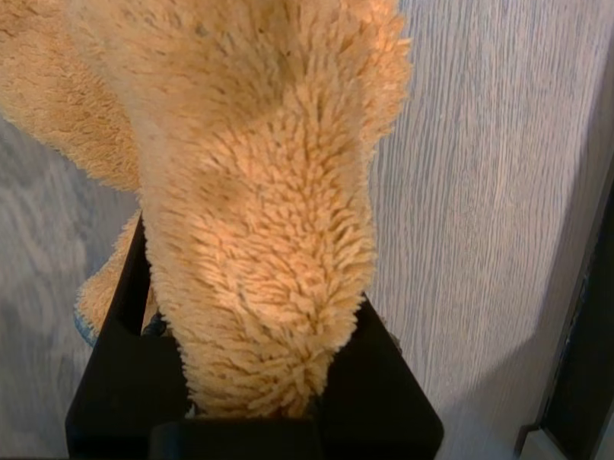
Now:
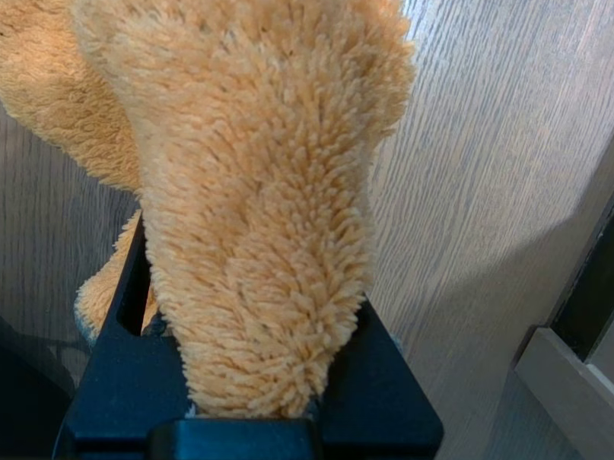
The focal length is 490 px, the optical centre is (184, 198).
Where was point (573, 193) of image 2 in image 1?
[529, 314]
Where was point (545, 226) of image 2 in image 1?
[510, 346]
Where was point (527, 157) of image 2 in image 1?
[474, 298]
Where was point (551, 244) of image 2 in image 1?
[520, 360]
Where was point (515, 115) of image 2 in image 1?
[450, 269]
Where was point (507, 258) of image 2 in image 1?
[480, 382]
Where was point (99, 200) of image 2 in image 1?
[49, 457]
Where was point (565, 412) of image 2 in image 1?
out of view
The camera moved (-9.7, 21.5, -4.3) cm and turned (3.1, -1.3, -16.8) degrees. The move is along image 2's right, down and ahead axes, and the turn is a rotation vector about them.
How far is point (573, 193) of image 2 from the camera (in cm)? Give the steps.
In image 1: (529, 314)
Lens distortion: too large to triangulate
Depth ≈ 45.4 cm
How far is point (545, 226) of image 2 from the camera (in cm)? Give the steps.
In image 1: (510, 346)
Lens distortion: too large to triangulate
Depth ≈ 46.8 cm
